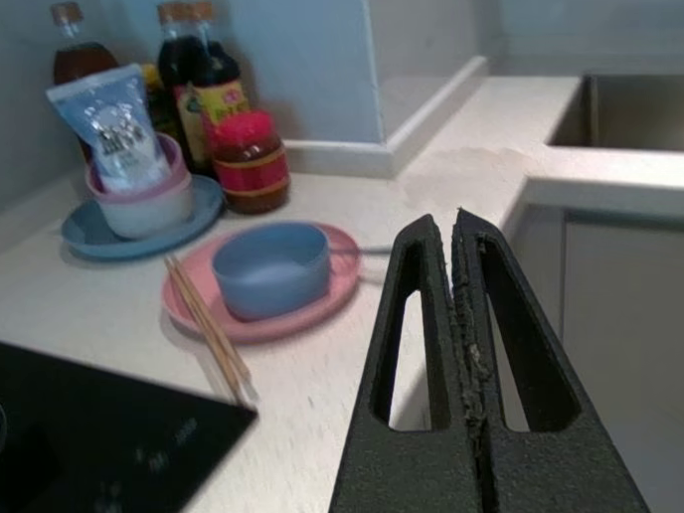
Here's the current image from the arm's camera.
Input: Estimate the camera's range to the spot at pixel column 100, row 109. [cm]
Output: 75.4 centimetres
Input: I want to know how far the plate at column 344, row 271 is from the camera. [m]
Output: 0.642 metres
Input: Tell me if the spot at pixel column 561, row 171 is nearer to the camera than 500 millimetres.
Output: No
